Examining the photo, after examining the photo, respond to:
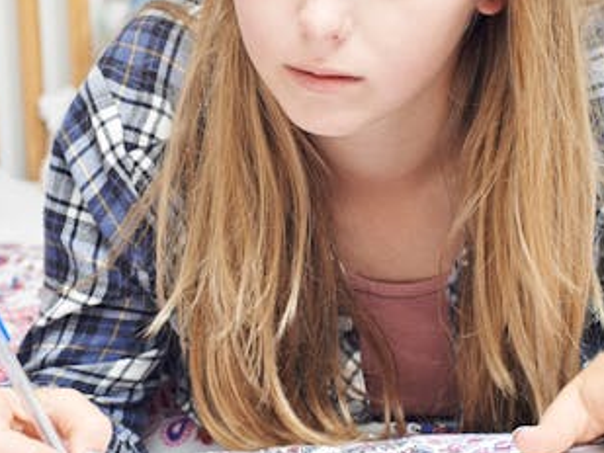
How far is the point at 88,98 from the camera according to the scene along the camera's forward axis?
1.16 meters

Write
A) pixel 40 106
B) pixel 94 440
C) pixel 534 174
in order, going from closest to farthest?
pixel 94 440 < pixel 534 174 < pixel 40 106

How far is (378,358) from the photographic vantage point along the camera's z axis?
3.96 feet

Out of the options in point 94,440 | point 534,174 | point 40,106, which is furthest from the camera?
point 40,106

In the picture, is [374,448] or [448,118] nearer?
[374,448]

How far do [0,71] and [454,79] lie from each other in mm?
1340

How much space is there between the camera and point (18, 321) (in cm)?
157

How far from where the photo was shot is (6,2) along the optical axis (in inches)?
93.8

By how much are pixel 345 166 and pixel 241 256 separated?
12 cm

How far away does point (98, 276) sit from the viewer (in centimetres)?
112

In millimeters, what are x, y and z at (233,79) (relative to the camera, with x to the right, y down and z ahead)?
(-43, -94, 1106)

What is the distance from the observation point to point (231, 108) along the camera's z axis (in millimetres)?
1111

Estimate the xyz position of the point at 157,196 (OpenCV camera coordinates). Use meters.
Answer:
(-0.09, -0.02, 1.13)

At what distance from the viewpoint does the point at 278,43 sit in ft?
3.12

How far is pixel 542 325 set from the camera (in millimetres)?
1105

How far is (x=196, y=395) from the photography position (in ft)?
3.70

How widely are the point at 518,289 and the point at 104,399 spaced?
0.91ft

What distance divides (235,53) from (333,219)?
15cm

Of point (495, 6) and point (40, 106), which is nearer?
point (495, 6)

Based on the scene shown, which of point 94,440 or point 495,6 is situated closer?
point 94,440

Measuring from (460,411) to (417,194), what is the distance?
0.50 ft

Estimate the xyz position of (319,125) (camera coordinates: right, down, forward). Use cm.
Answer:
(1, -6, 98)

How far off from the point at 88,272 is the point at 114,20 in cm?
114
